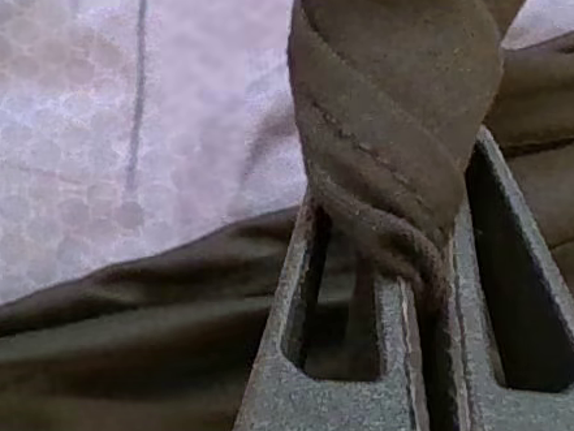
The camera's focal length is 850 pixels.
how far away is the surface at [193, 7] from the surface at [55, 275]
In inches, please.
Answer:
My estimate is 2.8 inches.
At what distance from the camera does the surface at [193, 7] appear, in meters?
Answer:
The depth is 0.205 meters.
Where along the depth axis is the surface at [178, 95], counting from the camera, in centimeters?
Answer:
About 20.1 centimeters.
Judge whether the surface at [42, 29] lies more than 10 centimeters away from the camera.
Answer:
Yep.
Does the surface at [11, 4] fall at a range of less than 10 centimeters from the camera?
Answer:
Nope.
